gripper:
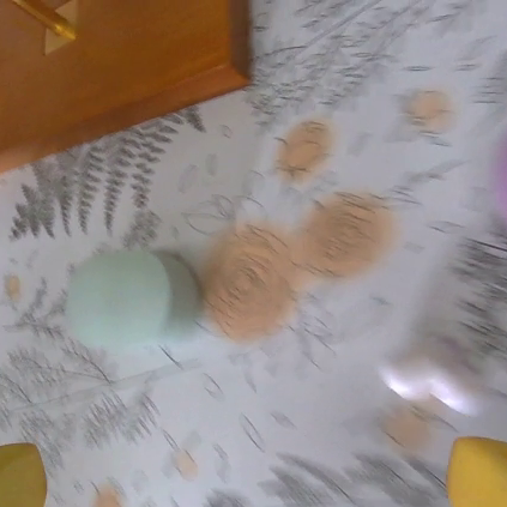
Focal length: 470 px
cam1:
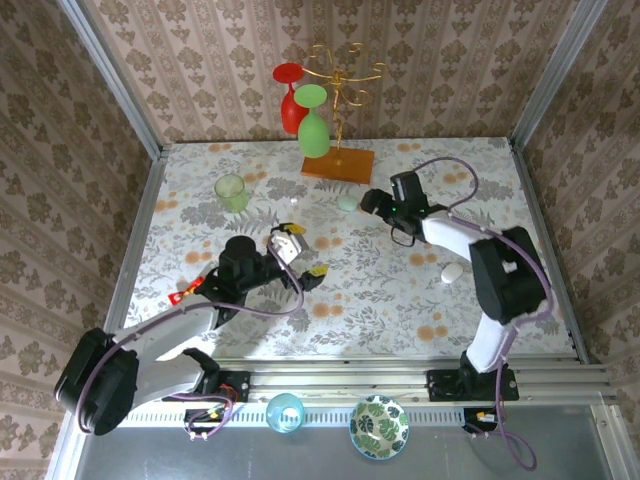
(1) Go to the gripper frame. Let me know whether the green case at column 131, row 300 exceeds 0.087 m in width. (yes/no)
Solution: No.
